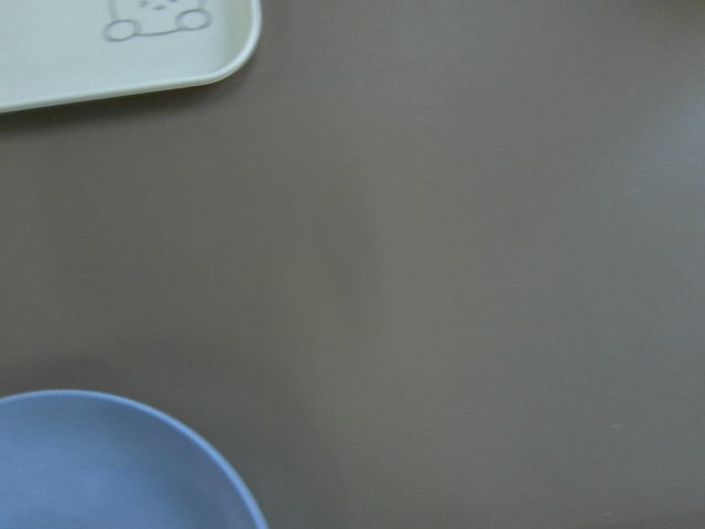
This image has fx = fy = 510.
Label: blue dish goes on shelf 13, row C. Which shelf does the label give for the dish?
Shelf 13

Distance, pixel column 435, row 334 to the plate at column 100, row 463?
Around 19.3 centimetres

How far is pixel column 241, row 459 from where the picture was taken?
Around 27.8 centimetres

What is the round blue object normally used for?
Serving or holding food

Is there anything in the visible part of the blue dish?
No, it looks empty.

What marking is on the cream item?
It has a simple line drawing of a cartoon animal, partly cut off by the photo's edge.

